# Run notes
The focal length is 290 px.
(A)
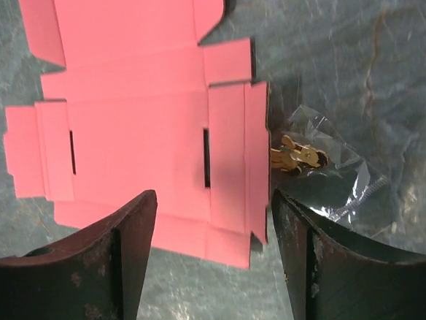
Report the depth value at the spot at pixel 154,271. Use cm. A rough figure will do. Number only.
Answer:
21
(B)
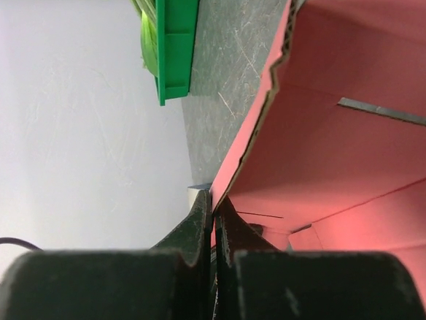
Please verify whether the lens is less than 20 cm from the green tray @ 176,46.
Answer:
no
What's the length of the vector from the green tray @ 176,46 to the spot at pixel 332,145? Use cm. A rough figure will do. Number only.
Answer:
40
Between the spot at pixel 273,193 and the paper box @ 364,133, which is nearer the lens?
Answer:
paper box @ 364,133
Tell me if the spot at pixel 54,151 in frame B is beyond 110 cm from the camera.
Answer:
no
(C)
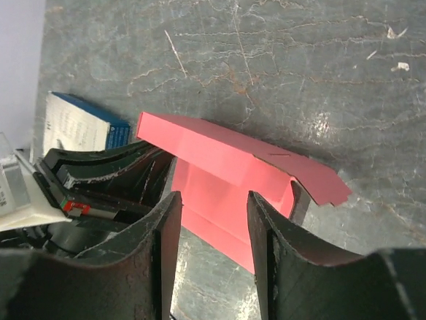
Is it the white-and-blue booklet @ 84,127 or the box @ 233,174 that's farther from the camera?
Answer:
white-and-blue booklet
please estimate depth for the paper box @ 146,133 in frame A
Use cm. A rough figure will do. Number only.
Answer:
19
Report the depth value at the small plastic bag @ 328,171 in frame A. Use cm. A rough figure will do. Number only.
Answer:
14
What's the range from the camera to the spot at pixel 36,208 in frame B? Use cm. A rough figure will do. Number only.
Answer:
70
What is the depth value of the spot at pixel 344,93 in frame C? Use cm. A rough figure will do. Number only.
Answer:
22
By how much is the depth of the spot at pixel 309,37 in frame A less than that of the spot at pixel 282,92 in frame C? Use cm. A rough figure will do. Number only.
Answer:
13
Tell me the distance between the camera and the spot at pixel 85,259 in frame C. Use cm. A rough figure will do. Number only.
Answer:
7
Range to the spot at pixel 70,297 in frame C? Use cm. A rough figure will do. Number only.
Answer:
4
